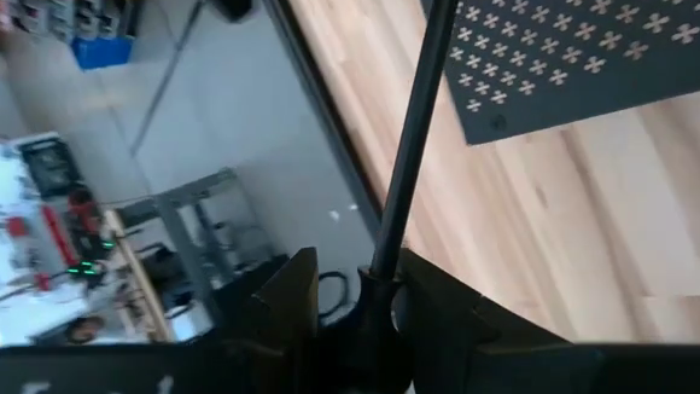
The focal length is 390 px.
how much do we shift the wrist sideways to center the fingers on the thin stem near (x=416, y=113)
Right: 11 mm.
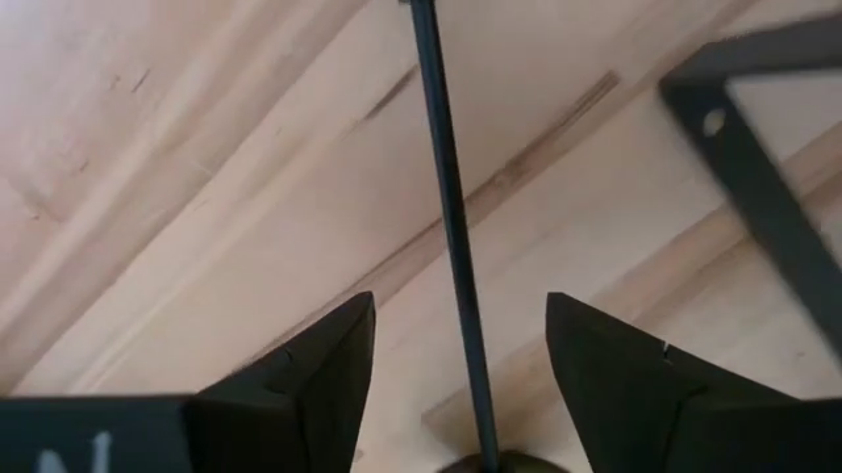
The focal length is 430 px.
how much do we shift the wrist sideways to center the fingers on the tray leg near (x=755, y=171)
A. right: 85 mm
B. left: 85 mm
A
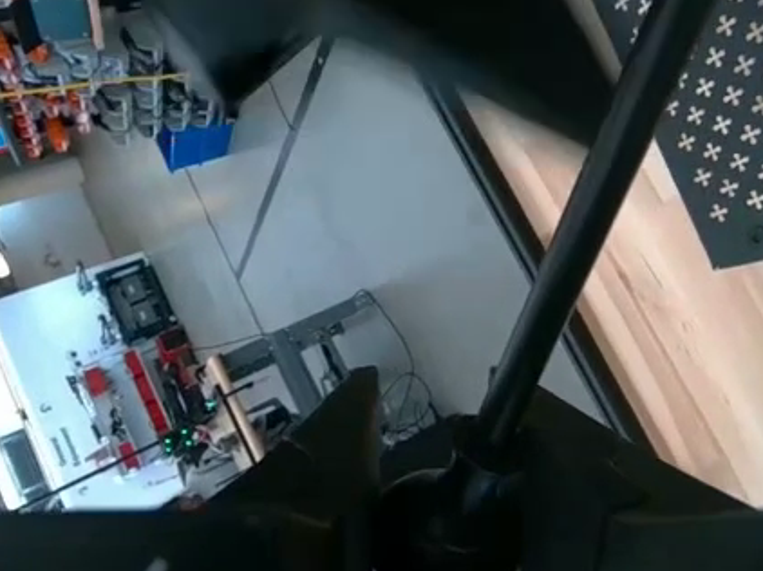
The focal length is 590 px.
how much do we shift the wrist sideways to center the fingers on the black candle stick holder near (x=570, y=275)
Right: 13 mm.
